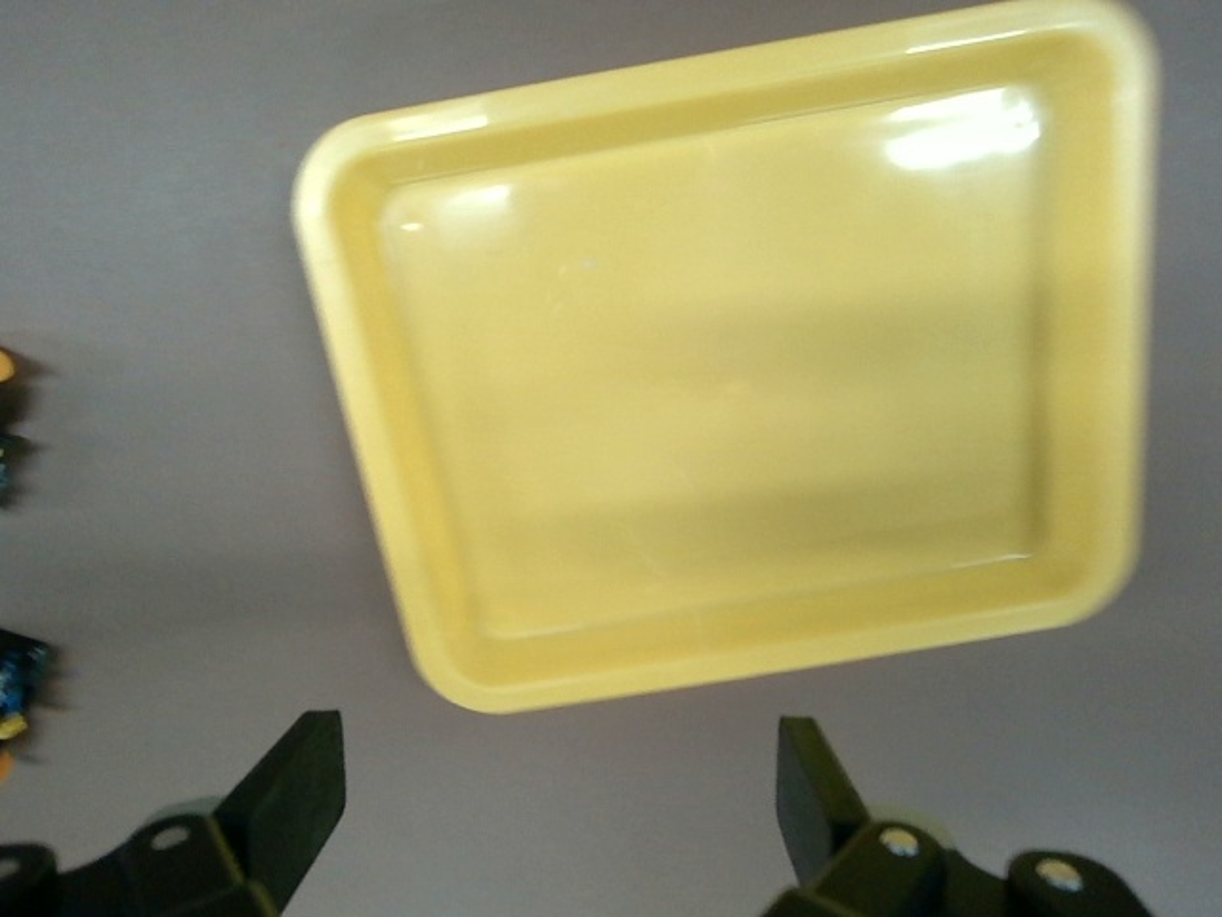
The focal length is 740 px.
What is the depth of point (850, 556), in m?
0.36
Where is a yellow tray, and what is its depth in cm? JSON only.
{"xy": [739, 354], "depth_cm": 33.5}
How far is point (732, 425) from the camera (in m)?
0.34
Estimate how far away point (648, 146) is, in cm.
31.0
